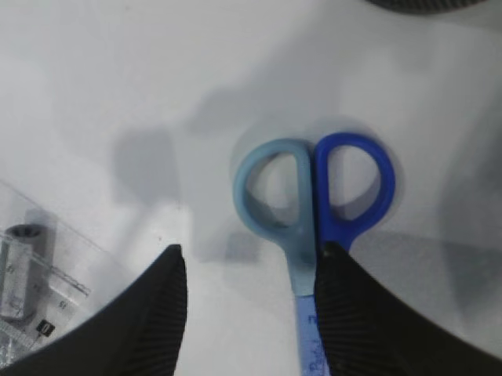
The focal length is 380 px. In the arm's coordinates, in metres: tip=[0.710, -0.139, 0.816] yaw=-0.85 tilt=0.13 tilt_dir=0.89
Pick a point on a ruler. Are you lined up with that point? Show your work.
Ruler: at (35, 301)
Going straight down, the gripper lands at: (249, 234)
Gap right in the image ≈ -0.072 m
Gap up in the image ≈ -0.021 m
Image right, in the arm's axes = (cos(yaw), sin(yaw)) = (cos(-0.85), sin(-0.85)) = (0.660, -0.751)
Image up, in the arm's axes = (-sin(yaw), cos(yaw)) = (0.751, 0.660)
Move = gap right × image right + gap up × image up = -0.072 × (0.660, -0.751) + (-0.021) × (0.751, 0.660) = (-0.063, 0.040) m
New position = tip + move = (0.710, -0.139) + (-0.063, 0.040) = (0.647, -0.099) m
Distance to move = √((-0.063)² + 0.040²) = 0.075 m
Lined up (within 0.02 m)? 0.075 ≥ 0.02, so no
